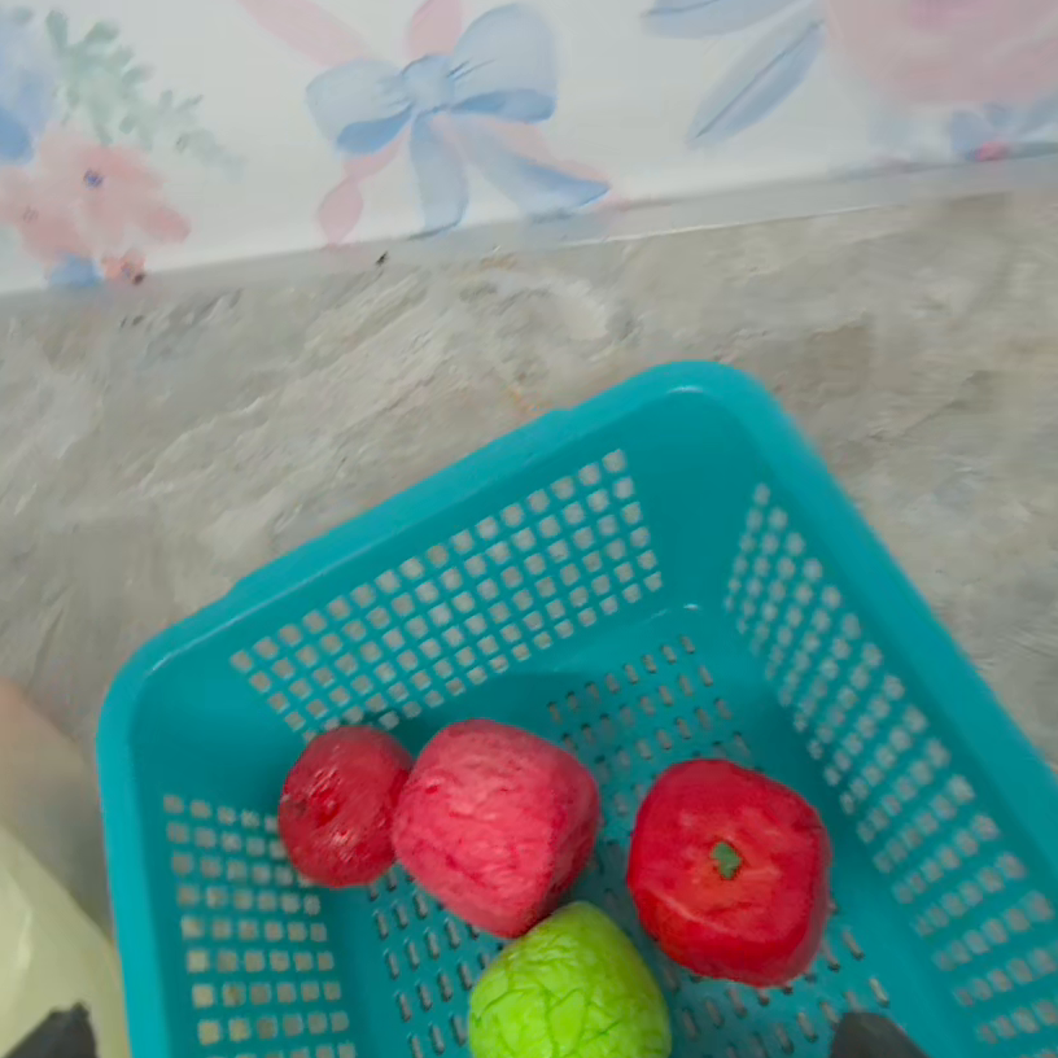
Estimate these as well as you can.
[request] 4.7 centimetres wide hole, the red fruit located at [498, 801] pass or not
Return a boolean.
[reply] False
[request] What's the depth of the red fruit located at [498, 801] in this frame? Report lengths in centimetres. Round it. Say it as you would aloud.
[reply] Thirty-one centimetres
